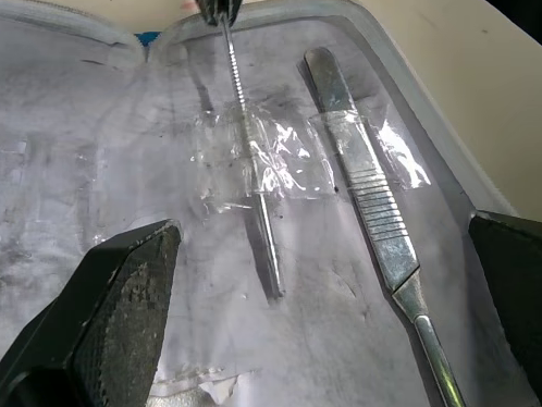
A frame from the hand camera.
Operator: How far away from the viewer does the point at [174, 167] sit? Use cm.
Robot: about 11.6 cm
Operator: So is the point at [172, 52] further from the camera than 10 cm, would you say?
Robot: yes
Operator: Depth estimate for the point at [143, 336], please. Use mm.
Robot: about 76 mm
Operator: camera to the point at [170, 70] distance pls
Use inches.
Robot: about 5.5 in
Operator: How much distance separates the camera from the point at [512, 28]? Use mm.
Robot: about 164 mm
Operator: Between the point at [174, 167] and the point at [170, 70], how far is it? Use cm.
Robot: about 4.1 cm
